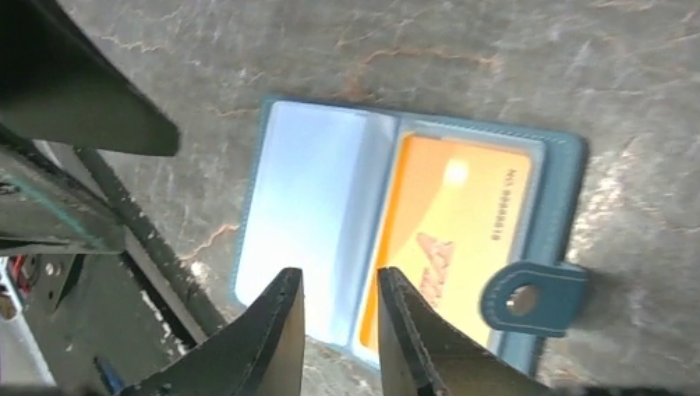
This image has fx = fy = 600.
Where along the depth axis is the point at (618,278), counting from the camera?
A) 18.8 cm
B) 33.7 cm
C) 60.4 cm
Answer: A
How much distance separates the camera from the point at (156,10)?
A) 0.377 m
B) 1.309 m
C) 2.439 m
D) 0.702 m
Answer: A
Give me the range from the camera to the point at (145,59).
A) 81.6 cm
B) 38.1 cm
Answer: B
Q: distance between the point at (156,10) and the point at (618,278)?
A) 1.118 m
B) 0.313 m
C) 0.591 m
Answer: B
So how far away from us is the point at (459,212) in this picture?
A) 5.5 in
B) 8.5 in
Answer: B
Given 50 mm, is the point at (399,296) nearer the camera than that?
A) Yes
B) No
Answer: B
